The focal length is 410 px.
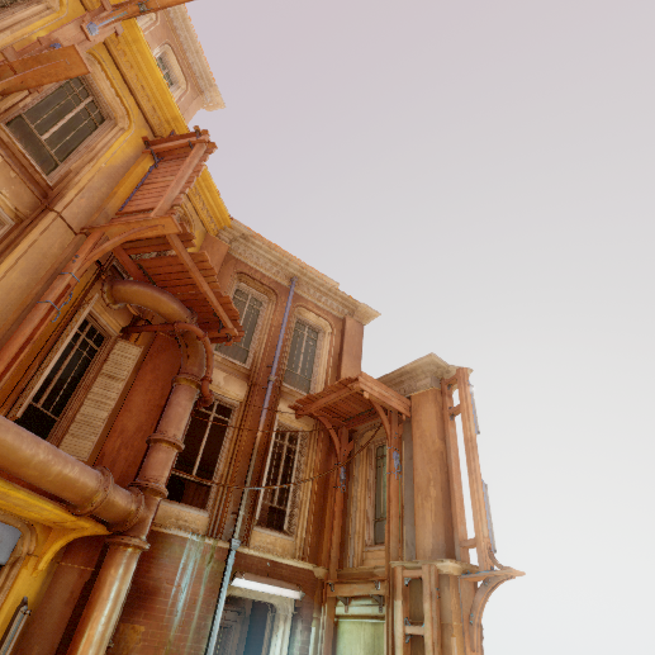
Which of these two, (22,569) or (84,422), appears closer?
(22,569)

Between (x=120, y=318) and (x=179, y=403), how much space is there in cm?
230

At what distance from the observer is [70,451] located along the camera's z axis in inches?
286

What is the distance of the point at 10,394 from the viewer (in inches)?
248

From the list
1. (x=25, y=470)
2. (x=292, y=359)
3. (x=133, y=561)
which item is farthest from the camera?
(x=292, y=359)

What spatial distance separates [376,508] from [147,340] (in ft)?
23.1

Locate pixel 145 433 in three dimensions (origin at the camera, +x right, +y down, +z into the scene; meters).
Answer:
(-3.80, 2.21, 8.46)

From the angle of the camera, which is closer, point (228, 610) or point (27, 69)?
point (27, 69)

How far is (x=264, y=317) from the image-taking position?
12.6 meters

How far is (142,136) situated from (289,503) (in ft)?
31.0

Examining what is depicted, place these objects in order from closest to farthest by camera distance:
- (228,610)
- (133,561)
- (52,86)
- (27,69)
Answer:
(27,69), (133,561), (52,86), (228,610)

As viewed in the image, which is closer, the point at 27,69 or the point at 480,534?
the point at 27,69

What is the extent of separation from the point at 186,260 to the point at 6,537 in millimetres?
5266

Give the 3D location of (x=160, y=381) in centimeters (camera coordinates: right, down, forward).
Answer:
(-378, 123, 917)

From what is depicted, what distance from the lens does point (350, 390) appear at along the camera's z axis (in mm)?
10052

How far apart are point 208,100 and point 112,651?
17.7 metres

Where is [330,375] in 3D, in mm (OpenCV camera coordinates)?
(69, 1508, 12755)

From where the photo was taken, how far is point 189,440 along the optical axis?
47.7 ft

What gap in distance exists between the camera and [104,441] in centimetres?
805

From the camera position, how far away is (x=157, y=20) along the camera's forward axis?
1385 cm

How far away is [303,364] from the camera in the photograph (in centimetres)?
1294

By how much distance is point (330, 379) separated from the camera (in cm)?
1271

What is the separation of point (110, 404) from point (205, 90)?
13954 mm
